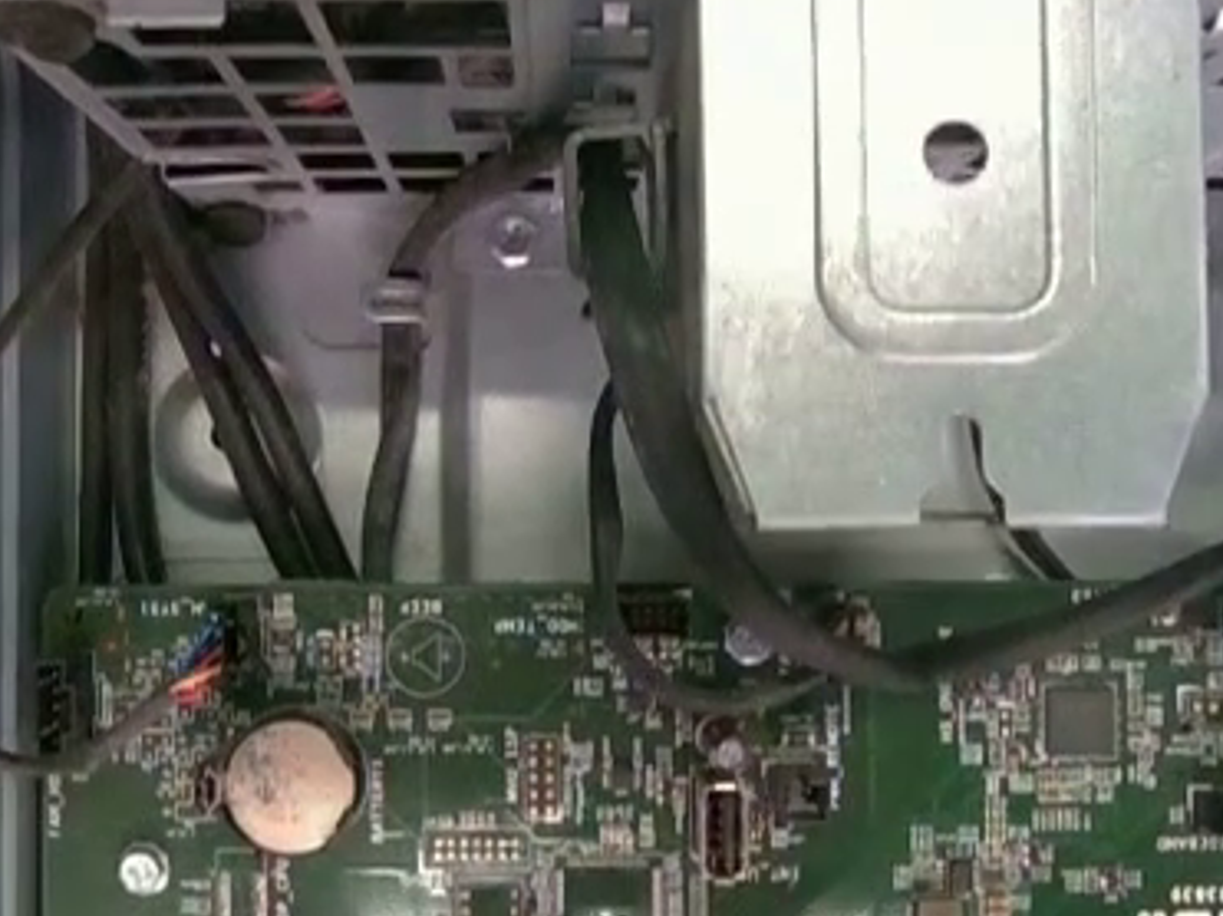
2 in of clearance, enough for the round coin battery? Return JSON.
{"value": true}
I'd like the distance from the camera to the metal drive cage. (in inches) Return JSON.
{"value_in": 4.9}
